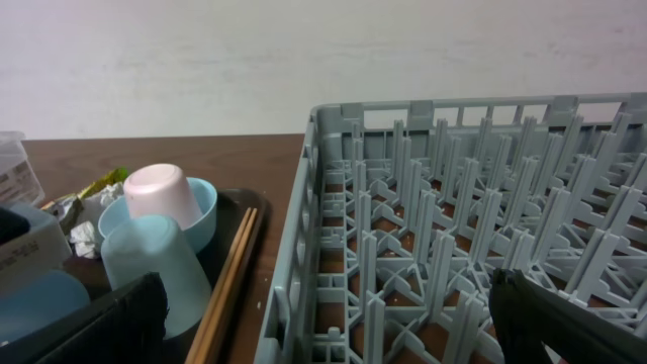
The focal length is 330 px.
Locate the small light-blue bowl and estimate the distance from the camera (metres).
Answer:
(203,216), 0.341 metres

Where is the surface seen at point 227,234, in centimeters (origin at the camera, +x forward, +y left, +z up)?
(37.7, 10.6, -6.2)

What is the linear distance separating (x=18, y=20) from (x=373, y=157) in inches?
25.14

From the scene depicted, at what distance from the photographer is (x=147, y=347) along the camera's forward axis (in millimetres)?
87

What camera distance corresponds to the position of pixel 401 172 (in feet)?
1.363

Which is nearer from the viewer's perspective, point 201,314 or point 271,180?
point 201,314

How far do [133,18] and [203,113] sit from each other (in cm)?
18.3

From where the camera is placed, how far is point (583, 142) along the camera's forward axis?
0.417 metres

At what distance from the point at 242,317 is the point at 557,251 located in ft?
0.980

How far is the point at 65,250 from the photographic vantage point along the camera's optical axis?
167 mm

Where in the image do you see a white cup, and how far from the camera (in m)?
(163, 192), 0.311 m

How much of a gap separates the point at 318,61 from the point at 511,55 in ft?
0.990

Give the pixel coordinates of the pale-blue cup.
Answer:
[153, 267]

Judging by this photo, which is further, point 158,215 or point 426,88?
point 426,88

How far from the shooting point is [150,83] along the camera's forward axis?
0.585 meters

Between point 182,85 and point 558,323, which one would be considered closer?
point 558,323

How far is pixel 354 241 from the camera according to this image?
36.0 centimetres

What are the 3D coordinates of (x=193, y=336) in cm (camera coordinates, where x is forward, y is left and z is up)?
(26.3, 10.2, -12.6)

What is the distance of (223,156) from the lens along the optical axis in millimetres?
551

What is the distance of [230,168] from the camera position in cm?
51.5
